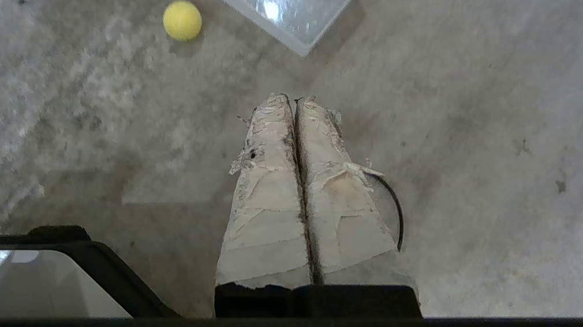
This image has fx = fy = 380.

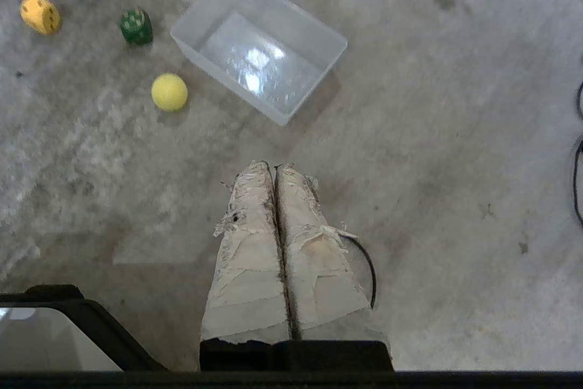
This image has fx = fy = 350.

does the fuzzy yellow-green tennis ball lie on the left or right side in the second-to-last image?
left
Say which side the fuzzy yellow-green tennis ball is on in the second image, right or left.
left
